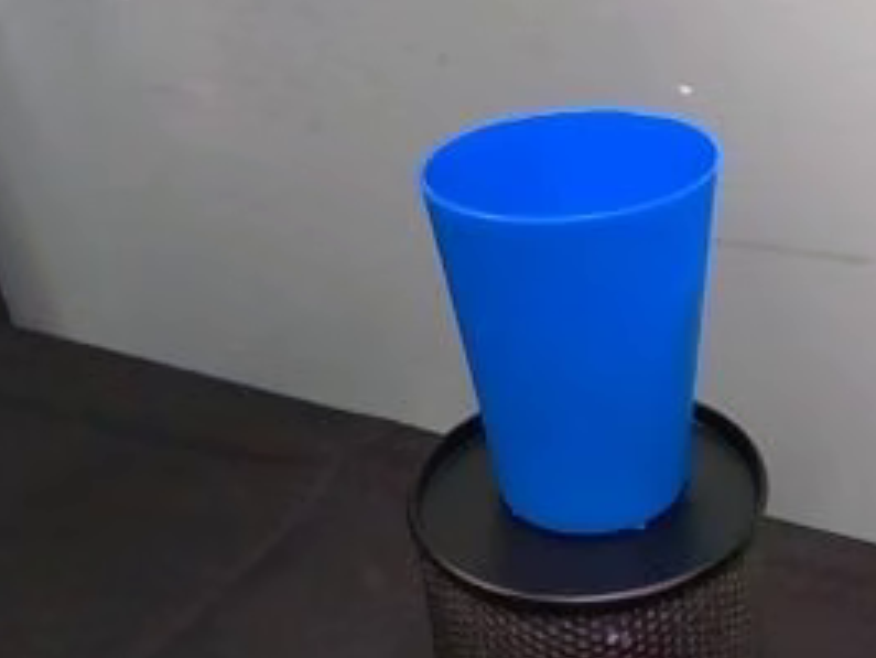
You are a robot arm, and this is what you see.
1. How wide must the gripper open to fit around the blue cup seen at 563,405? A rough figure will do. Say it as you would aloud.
Five centimetres.
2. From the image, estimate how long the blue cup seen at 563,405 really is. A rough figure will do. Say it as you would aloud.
Ten centimetres.
